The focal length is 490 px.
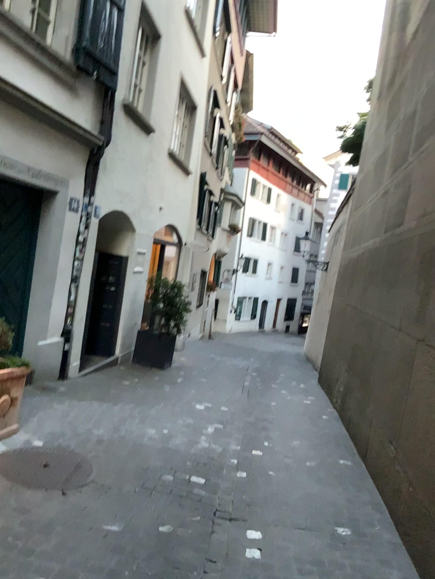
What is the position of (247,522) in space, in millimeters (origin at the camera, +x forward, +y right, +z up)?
(3104, 193, -1531)

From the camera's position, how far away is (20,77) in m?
4.33

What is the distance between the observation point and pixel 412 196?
15.0ft

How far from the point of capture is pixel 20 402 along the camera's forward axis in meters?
4.75

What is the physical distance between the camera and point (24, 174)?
4750mm

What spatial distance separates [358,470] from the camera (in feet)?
14.2

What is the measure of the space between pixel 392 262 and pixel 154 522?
11.0 ft

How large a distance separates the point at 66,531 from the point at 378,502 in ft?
7.65

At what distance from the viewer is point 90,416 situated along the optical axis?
4.72 metres

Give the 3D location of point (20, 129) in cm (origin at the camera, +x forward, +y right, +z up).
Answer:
(466, -188, 148)

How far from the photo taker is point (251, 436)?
16.3 feet

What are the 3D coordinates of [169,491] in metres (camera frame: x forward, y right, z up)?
(3.38, -0.33, -1.45)

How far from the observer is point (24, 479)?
3.14 meters

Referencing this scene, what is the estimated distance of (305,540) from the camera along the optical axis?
2957 mm

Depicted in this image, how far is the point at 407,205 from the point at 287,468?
2.69m

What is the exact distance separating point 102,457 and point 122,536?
1.15m
